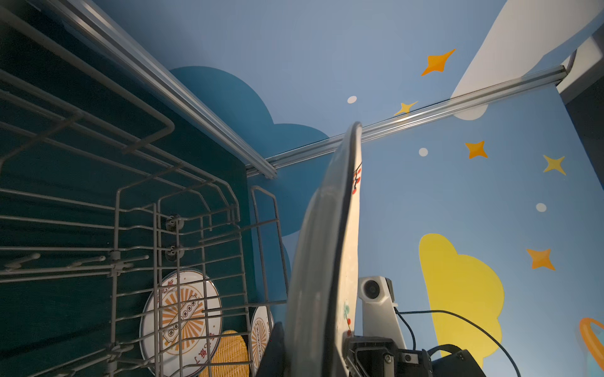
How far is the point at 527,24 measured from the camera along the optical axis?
1.382 feet

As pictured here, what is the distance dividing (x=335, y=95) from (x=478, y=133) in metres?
0.437

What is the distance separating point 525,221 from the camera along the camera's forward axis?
54.7cm

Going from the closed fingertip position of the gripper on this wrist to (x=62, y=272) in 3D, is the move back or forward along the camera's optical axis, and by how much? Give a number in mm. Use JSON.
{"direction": "forward", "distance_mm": 139}

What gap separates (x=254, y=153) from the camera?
0.659 meters

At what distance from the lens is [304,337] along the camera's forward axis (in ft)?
0.260

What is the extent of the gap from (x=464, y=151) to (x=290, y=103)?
51.5 centimetres

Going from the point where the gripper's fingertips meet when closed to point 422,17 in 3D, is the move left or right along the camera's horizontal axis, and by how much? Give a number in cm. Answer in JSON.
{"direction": "right", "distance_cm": 22.1}

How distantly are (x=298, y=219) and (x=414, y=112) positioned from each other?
473mm

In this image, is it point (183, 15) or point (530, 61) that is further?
point (530, 61)

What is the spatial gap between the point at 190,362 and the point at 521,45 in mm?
761

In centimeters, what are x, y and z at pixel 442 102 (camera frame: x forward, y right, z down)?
(61.6, 42.3, -29.2)

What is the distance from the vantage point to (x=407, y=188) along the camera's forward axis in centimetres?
64.5

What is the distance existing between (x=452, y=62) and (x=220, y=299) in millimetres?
737

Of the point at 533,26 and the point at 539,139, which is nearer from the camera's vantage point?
the point at 533,26

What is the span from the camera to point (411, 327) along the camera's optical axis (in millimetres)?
592

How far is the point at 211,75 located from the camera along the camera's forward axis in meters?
0.419

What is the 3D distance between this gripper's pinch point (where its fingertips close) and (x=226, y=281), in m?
0.507

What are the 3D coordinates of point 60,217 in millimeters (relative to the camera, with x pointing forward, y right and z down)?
(261, -293, 8)

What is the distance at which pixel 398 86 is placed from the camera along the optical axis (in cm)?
52.9

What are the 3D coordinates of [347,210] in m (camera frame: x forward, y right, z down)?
(0.087, 0.020, 0.000)

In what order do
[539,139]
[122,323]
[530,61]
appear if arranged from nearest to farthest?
[122,323] < [530,61] < [539,139]

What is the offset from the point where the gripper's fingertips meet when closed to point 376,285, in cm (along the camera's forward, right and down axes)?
(18.0, 10.3, 4.1)

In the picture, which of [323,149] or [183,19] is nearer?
[183,19]

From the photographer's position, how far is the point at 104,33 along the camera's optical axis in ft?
0.938

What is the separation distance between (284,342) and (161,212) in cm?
41.2

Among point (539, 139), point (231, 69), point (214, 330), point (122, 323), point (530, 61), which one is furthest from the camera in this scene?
point (539, 139)
